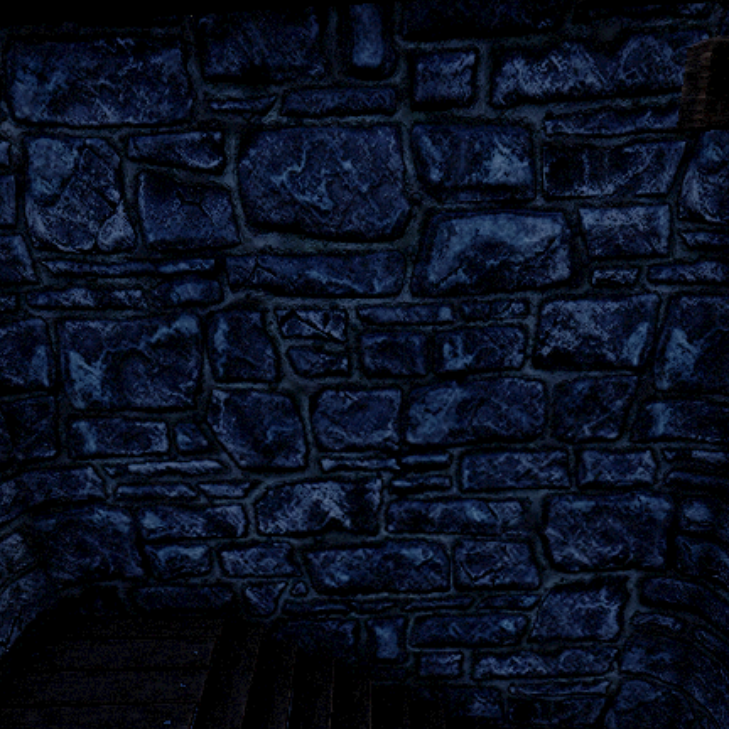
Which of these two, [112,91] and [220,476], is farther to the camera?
[220,476]

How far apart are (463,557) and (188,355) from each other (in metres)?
2.96

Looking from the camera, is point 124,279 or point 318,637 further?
point 318,637

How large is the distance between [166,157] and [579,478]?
13.4 ft

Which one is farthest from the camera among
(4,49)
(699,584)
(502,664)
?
(502,664)

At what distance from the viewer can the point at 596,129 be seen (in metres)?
3.68

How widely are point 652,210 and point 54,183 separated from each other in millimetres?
4239

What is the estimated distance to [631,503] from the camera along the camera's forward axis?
465 centimetres

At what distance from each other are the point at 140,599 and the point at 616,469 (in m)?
4.43

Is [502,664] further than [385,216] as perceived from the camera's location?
Yes

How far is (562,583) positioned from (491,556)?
719mm

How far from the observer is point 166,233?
12.8ft

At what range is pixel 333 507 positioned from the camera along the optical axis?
4.67 metres

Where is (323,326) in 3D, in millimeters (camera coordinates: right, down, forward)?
(-321, -292, 4138)

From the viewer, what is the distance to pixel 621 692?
17.6ft

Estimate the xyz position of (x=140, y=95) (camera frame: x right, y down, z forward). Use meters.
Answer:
(-1.51, -1.82, 3.61)

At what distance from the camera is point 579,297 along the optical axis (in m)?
4.07

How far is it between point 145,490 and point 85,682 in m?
1.54

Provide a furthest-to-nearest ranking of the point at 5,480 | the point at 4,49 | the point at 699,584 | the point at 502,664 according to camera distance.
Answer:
the point at 502,664 > the point at 699,584 > the point at 5,480 > the point at 4,49

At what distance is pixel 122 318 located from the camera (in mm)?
4117

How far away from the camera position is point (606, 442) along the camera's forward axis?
176 inches

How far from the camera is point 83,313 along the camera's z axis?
4106mm

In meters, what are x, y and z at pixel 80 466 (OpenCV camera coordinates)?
(-2.43, 0.87, 4.55)
